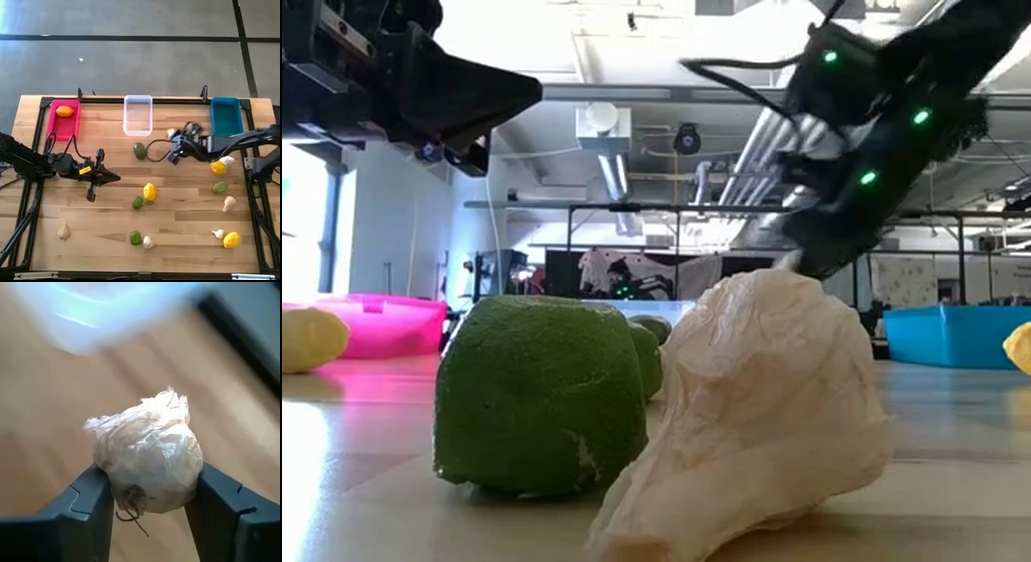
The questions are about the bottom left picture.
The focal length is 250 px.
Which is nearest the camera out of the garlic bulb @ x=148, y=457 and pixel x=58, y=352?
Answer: the garlic bulb @ x=148, y=457
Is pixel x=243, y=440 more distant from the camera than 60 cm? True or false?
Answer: false
